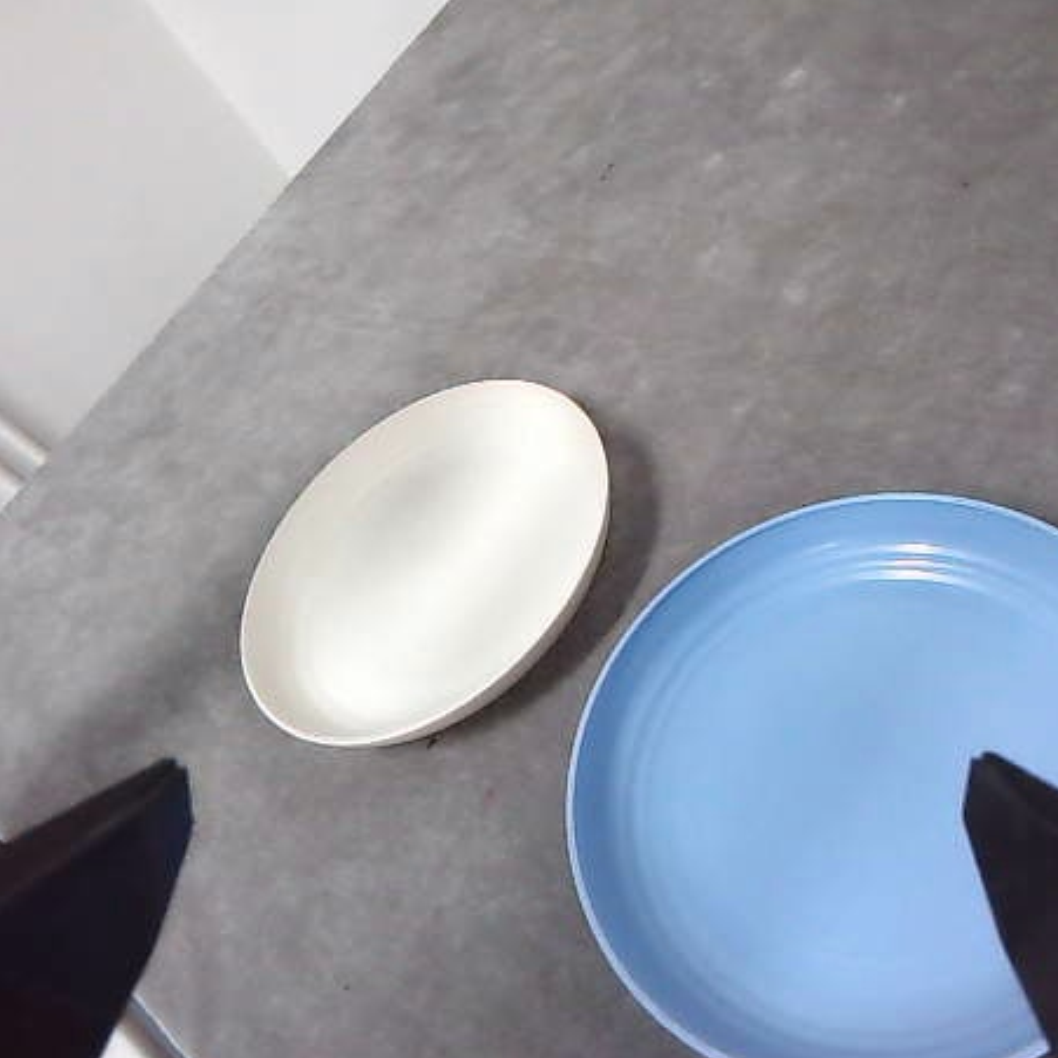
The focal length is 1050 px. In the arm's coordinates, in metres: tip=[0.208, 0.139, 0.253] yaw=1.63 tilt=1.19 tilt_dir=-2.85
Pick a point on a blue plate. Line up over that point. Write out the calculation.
Blue plate: at (887, 787)
Going straight down, the gripper lands: below the image
Gap right in the image ≈ -0.006 m
Gap up in the image ≈ 0.113 m
Image right, in the arm's axes = (cos(yaw), sin(yaw)) = (cos(1.63), sin(1.63)) = (-0.059, 0.998)
Image up, in the arm's axes = (-sin(yaw), cos(yaw)) = (-0.998, -0.059)
Move = gap right × image right + gap up × image up = -0.006 × (-0.059, 0.998) + 0.113 × (-0.998, -0.059) = (-0.112, -0.013) m
New position = tip + move = (0.208, 0.139) + (-0.112, -0.013) = (0.096, 0.126) m
Distance to move = √((-0.112)² + (-0.013)²) = 0.113 m
Lined up already (within 0.02 m)? 0.113 ≥ 0.02, so no
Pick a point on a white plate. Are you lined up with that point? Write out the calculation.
White plate: at (430, 561)
Going straight down, the gripper lands: below the image
Gap right in the image ≈ -0.192 m
Gap up in the image ≈ 0.277 m
Image right, in the arm's axes = (cos(yaw), sin(yaw)) = (cos(1.63), sin(1.63)) = (-0.059, 0.998)
Image up, in the arm's axes = (-sin(yaw), cos(yaw)) = (-0.998, -0.059)
Move = gap right × image right + gap up × image up = -0.192 × (-0.059, 0.998) + 0.277 × (-0.998, -0.059) = (-0.265, -0.208) m
New position = tip + move = (0.208, 0.139) + (-0.265, -0.208) = (-0.057, -0.069) m
Distance to move = √((-0.265)² + (-0.208)²) = 0.337 m
Lined up (within 0.02 m)? 0.337 ≥ 0.02, so no
